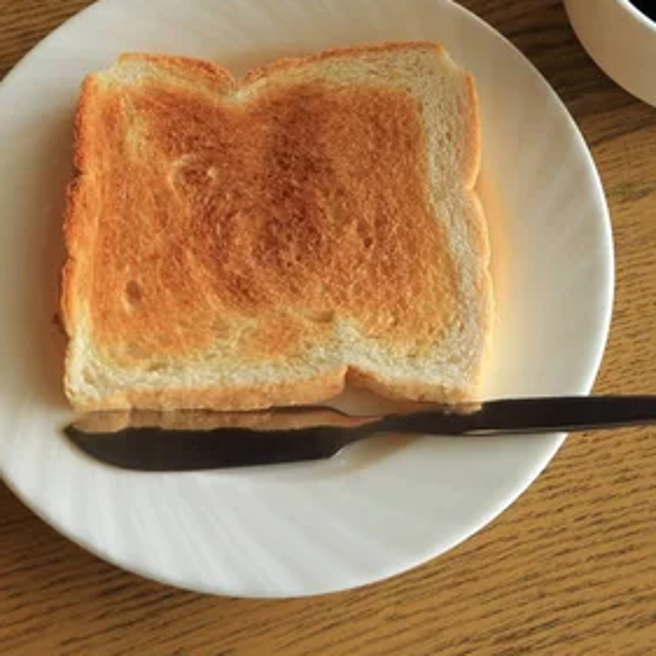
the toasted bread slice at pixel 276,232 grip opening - 0.12 m.
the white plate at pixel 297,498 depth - 0.53 m.
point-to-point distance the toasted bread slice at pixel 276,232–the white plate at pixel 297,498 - 0.08 m.
